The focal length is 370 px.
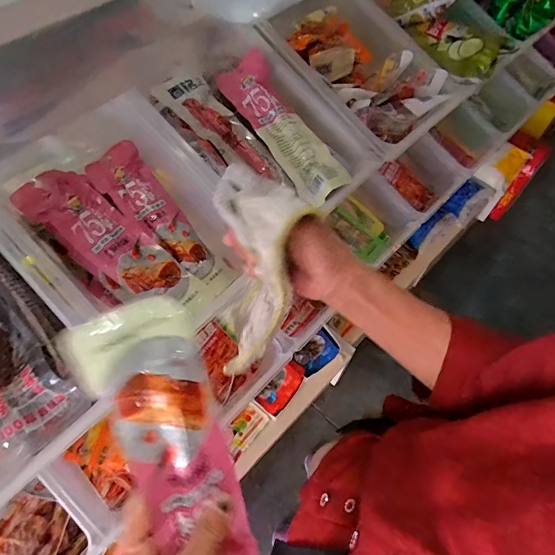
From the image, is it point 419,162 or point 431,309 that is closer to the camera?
point 431,309

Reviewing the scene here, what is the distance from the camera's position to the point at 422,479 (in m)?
0.261

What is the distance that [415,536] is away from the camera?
23.2 cm

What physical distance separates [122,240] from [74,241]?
0.176ft

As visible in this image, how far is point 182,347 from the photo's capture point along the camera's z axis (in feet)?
0.909

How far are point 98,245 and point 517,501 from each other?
1.483ft

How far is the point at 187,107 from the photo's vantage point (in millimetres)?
485

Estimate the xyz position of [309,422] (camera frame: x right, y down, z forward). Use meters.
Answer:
(0.105, 0.474, 1.214)

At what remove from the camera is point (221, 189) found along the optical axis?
31.2cm

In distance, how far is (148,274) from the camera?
45.4 cm

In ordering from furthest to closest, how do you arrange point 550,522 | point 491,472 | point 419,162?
point 419,162 → point 491,472 → point 550,522

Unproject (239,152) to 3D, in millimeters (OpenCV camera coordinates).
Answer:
(-50, -161, 479)

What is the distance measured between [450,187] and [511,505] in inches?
35.05

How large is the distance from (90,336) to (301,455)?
109.5 centimetres

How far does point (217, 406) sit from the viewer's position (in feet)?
0.937

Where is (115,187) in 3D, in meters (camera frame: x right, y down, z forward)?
(-0.210, -0.116, 0.483)

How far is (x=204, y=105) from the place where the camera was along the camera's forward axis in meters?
0.496

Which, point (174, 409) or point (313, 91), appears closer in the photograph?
point (174, 409)

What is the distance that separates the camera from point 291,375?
2.969ft

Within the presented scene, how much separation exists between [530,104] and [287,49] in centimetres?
121.3

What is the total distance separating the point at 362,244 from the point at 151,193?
549 millimetres

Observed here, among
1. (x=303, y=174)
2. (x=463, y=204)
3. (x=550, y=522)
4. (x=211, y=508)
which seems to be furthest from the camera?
(x=463, y=204)

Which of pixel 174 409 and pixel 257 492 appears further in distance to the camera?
pixel 257 492
